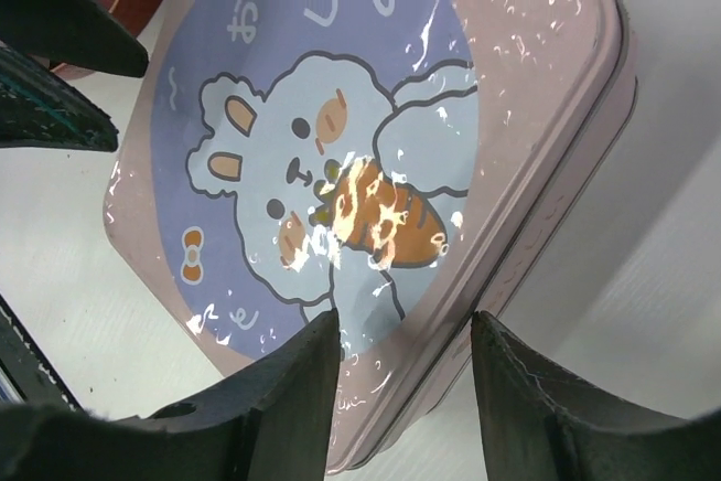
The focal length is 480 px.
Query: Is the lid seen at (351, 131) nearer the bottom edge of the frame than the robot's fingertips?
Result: No.
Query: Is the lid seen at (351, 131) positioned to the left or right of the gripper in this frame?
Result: The side of the gripper that the lid is on is the left.
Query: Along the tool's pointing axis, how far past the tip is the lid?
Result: The approach depth from the fingertips to the lid is about 2.2 inches.
